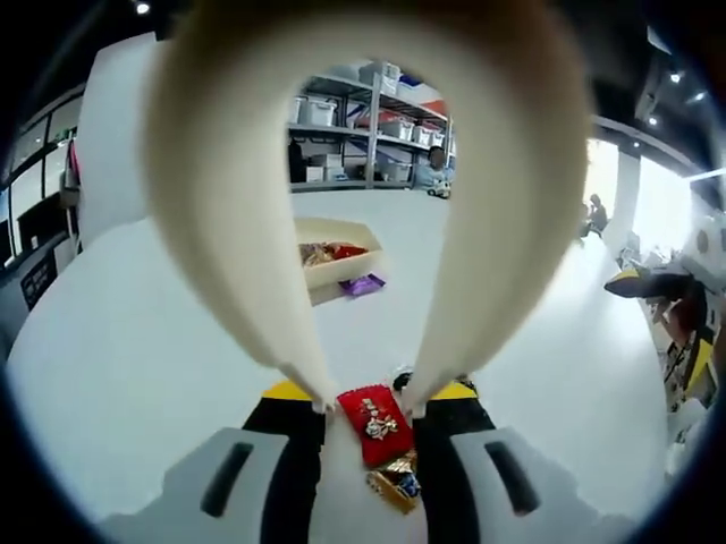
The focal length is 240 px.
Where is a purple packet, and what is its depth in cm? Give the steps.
Location: (363, 285)
Edges: (342, 291), (382, 280)
Size in pixels = √((382 - 342)² + (291 - 280)²) = 41 px
Actual size ≈ 4.3 cm
Depth = focal length · actual size / size in pixels = 240 · 4.3 / 41 = 25.2 cm
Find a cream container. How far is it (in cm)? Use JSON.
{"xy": [340, 265], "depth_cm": 23.0}
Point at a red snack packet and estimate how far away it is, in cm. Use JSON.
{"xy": [376, 422], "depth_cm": 10.1}
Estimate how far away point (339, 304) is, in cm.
21.6
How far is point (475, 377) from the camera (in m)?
0.140
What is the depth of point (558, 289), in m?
0.272
